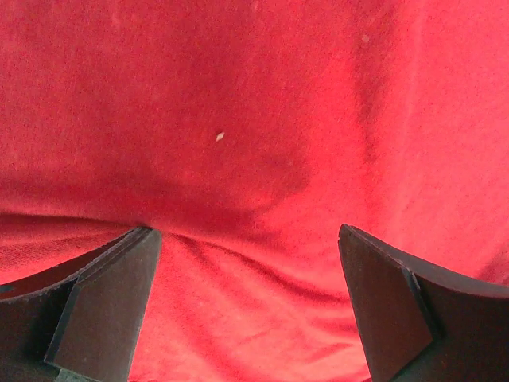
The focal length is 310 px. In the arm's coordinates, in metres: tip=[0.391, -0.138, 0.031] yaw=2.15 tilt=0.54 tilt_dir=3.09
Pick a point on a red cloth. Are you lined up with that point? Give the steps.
Red cloth: at (361, 114)
Spot straight below the gripper: (238, 215)
Error right in the image ≈ 0.066 m
Error up in the image ≈ 0.049 m
Image right, in the arm's axes = (cos(yaw), sin(yaw)) = (cos(2.15), sin(2.15)) = (-0.547, 0.837)
Image up, in the arm's axes = (-sin(yaw), cos(yaw)) = (-0.837, -0.547)
Move = error right * image right + error up * image up = 0.066 * (-0.547, 0.837) + 0.049 * (-0.837, -0.547) = (-0.077, 0.028) m
New position = tip + move = (0.391, -0.138) + (-0.077, 0.028) = (0.314, -0.110) m
Length of the move = sqrt((-0.077)^2 + 0.028^2) = 0.082 m
Lined up (within 0.02 m)? 0.082 >= 0.02, so no
